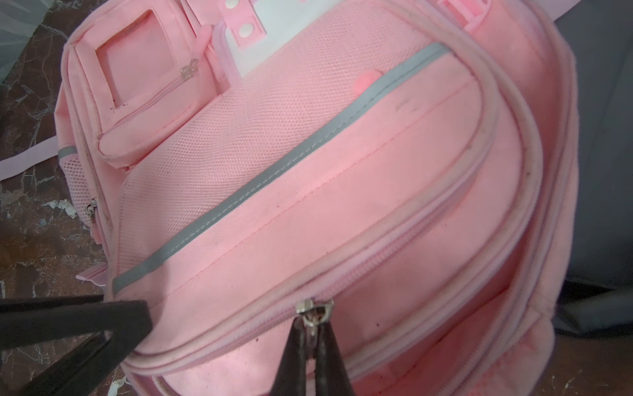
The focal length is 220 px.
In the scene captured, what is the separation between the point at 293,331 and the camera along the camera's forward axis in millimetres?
82

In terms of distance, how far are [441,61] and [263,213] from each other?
0.344ft

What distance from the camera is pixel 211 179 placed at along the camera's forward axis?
0.126 metres

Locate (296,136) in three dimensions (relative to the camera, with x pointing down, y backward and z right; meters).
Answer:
(-0.030, -0.114, -0.007)

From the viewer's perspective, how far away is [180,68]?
0.605 ft

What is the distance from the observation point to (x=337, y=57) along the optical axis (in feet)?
0.395

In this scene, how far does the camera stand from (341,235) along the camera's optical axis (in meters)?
0.095

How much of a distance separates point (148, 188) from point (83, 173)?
0.255 ft

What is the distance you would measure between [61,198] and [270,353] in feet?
1.129

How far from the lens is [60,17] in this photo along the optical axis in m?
0.331

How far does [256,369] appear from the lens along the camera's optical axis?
0.355 feet

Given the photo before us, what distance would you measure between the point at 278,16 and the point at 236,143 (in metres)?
0.090

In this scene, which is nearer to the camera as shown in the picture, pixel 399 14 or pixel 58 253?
pixel 399 14

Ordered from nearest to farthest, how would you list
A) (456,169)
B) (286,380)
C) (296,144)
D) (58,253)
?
(286,380) → (456,169) → (296,144) → (58,253)

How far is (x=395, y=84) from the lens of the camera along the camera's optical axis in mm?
102

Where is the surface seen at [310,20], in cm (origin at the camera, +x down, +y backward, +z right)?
(-10.4, -13.9, 0.1)

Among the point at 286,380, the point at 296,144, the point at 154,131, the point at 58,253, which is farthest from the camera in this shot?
the point at 58,253

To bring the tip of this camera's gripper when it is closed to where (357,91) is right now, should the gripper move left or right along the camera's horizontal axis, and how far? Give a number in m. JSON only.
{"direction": "right", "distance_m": 0.023}

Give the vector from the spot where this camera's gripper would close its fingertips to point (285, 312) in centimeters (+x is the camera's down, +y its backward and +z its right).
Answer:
(-0.5, -0.1, -1.1)

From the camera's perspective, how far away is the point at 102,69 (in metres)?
0.214

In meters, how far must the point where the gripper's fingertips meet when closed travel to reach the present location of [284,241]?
0.035

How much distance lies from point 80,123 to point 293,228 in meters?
0.217

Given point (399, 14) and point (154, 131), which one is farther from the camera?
point (154, 131)

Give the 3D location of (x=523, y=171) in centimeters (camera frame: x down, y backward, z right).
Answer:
(-1.1, -9.6, 9.3)

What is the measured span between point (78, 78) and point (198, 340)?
0.814 feet

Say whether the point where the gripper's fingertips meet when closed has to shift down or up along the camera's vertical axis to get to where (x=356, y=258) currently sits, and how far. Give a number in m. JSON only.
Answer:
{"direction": "up", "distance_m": 0.027}
